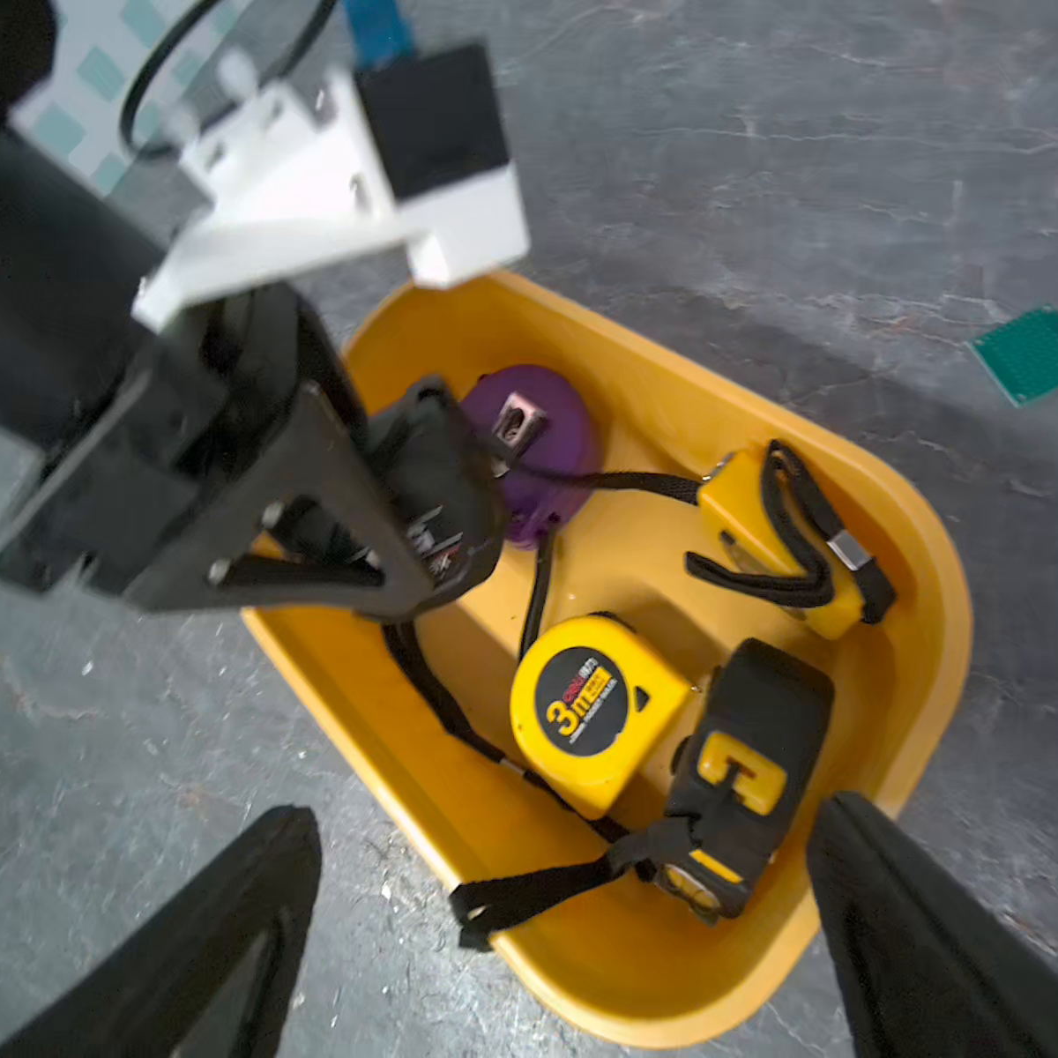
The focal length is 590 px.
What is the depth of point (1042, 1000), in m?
0.063
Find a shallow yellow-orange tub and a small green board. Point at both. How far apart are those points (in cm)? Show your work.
Shallow yellow-orange tub: pixel (649, 979), depth ≈ 16.1 cm
Small green board: pixel (1037, 354), depth ≈ 21.9 cm
Gap across the image ≈ 23.0 cm
Depth gap = 21.9 - 16.1 = 5.8 cm
Distance = sqrt(gap across the image^2 + depth gap^2) = sqrt(23.0^2 + 5.8^2) = 23.7 cm
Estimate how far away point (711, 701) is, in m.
0.172
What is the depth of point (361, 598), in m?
0.196
